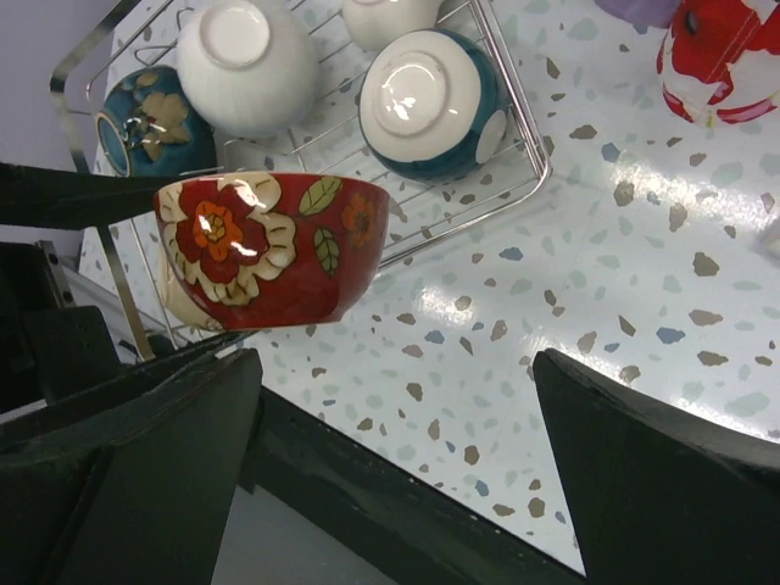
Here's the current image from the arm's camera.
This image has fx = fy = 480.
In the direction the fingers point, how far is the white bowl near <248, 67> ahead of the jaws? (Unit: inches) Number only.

11.3

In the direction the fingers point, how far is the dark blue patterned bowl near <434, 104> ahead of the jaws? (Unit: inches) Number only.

9.0

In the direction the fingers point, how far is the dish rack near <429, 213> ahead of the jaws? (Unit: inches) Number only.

10.0

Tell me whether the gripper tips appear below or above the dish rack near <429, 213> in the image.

below

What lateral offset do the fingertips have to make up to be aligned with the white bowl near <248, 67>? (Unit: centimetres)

left by 11.5

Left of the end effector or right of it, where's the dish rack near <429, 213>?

right

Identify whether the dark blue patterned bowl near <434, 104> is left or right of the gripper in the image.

right

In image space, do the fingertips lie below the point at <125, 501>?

no

